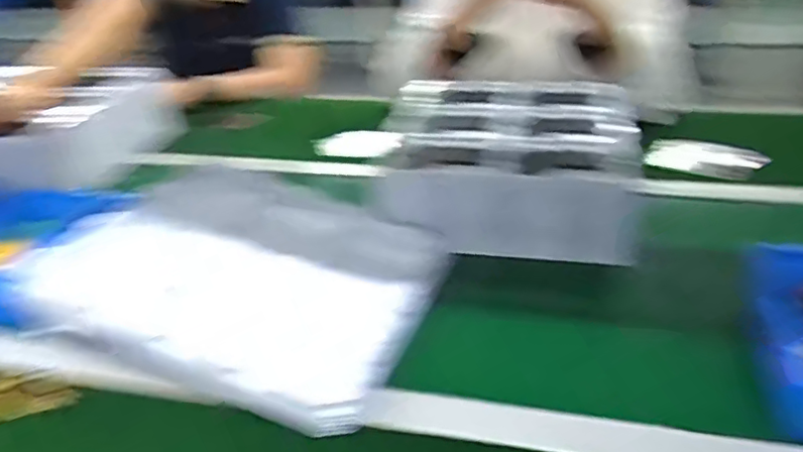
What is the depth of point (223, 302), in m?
0.613
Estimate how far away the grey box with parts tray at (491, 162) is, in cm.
85.9
